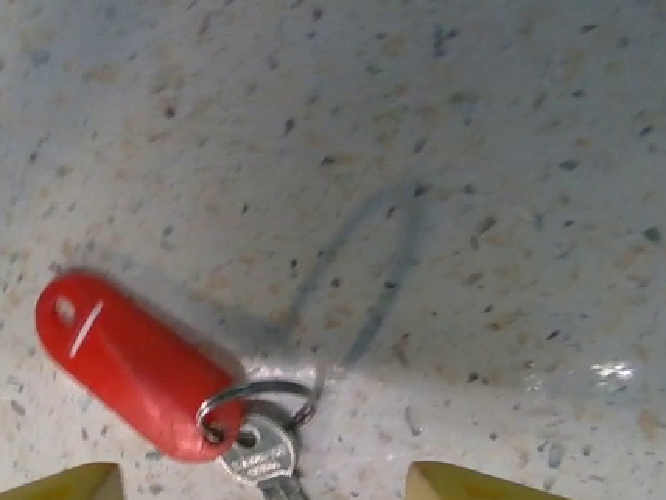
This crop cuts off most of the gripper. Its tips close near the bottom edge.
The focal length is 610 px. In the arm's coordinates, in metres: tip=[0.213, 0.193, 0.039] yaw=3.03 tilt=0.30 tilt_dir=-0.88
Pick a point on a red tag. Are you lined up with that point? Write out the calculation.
Red tag: at (151, 377)
Where the gripper would land: (296, 406)
Gap right in the image ≈ -0.028 m
Gap up in the image ≈ 0.007 m
Image right, in the arm's axes = (cos(yaw), sin(yaw)) = (cos(3.03), sin(3.03)) = (-0.994, 0.111)
Image up, in the arm's axes = (-sin(yaw), cos(yaw)) = (-0.111, -0.994)
Move = gap right × image right + gap up × image up = -0.028 × (-0.994, 0.111) + 0.007 × (-0.111, -0.994) = (0.027, -0.010) m
Goal = tip + move = (0.213, 0.193) + (0.027, -0.010) = (0.240, 0.183) m
Length of the move = √(0.027² + (-0.010)²) = 0.029 m
Lined up (within 0.02 m)? 0.029 ≥ 0.02, so no
